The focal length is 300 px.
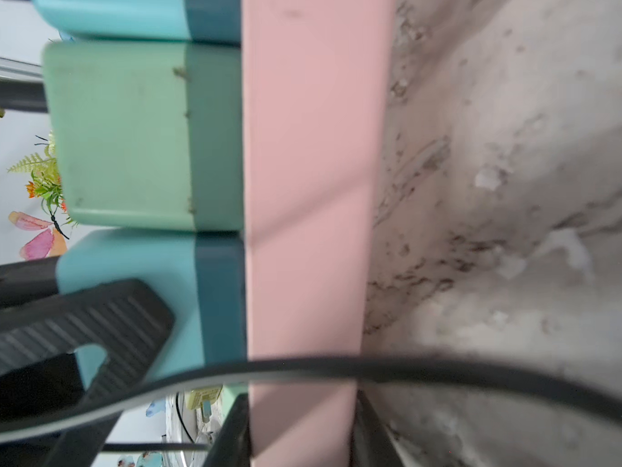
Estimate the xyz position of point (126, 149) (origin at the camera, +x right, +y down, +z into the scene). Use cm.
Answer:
(-3.9, -1.7, 6.2)

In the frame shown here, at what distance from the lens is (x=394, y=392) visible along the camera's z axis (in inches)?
3.73

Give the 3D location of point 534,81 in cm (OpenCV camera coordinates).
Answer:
(4.5, -2.8, 6.4)

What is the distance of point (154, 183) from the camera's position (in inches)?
2.55

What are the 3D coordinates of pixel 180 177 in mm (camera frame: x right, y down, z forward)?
(-29, -11, 65)

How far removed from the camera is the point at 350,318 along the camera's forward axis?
71 millimetres

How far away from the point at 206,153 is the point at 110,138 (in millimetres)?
20

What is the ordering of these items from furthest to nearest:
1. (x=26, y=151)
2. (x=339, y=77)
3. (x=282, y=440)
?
(x=26, y=151), (x=282, y=440), (x=339, y=77)

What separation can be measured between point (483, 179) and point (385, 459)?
0.212ft

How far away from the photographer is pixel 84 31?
0.191 feet

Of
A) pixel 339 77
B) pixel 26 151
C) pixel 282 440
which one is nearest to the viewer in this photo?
pixel 339 77

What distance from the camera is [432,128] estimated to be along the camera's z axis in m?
0.084

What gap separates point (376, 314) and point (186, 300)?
6.0cm

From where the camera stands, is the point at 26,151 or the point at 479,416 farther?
the point at 26,151

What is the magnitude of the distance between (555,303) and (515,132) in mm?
33

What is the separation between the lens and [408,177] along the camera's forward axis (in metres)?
0.090

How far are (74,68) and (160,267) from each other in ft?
0.137

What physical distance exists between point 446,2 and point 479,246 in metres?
0.058

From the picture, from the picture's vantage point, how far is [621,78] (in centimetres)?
5.4

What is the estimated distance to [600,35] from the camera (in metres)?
0.056

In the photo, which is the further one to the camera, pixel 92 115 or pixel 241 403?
pixel 241 403

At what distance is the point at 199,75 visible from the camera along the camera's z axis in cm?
6.0

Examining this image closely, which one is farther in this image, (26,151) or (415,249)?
(26,151)
